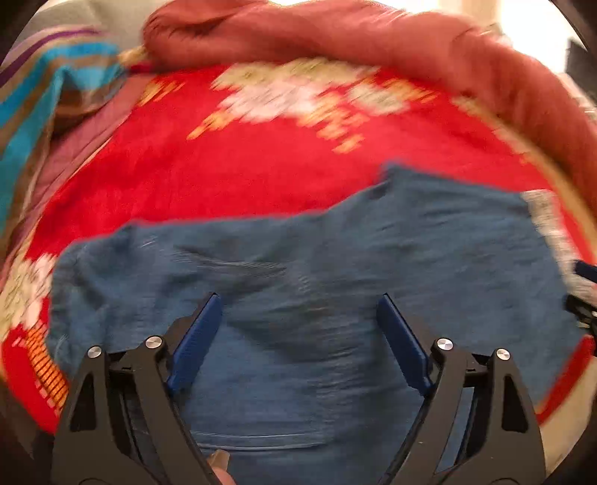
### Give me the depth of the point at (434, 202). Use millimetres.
About 171 millimetres from the camera.

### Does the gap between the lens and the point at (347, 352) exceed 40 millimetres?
Yes

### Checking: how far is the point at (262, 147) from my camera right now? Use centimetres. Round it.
It's 23 centimetres away.

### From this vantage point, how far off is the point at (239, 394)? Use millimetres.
83 millimetres.

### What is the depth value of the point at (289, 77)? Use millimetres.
About 365 millimetres.

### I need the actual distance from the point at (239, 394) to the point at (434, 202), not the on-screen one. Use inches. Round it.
About 8 inches.

